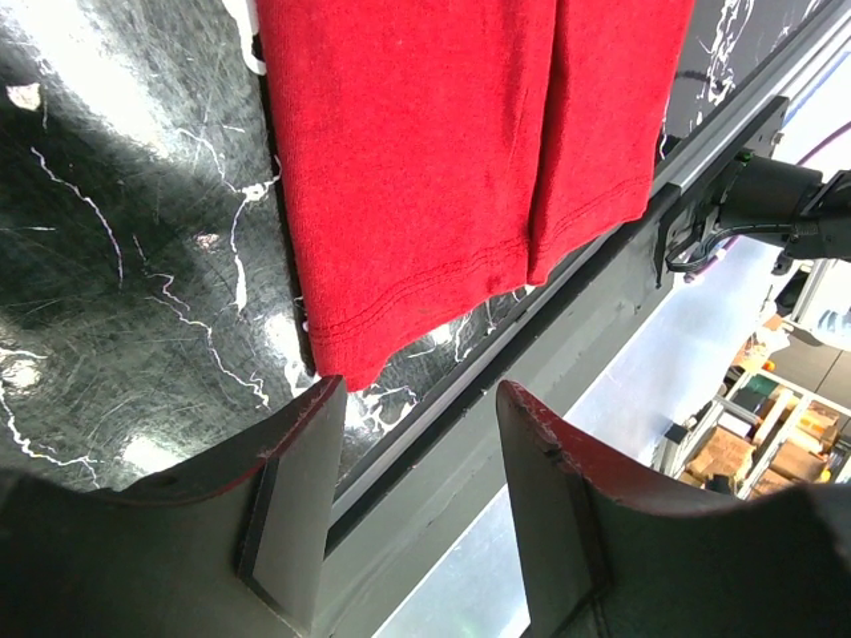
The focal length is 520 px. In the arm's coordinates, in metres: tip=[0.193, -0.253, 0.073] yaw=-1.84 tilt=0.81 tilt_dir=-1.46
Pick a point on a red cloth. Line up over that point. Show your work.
Red cloth: at (450, 162)
Where the gripper would land: (307, 311)
Error right in the picture ~ 0.069 m
Error up in the picture ~ 0.039 m
Picture right, in the arm's axes = (cos(yaw), sin(yaw)) = (cos(-1.84), sin(-1.84)) = (-0.266, -0.964)
Picture up, in the arm's axes = (-sin(yaw), cos(yaw)) = (0.964, -0.266)
Move = error right * picture right + error up * picture up = 0.069 * (-0.266, -0.964) + 0.039 * (0.964, -0.266) = (0.019, -0.077) m
Goal = tip + move = (0.193, -0.253) + (0.019, -0.077) = (0.212, -0.330) m
Length of the move = sqrt(0.019**2 + (-0.077)**2) = 0.079 m
Lined up already (within 0.02 m)? 0.079 >= 0.02, so no
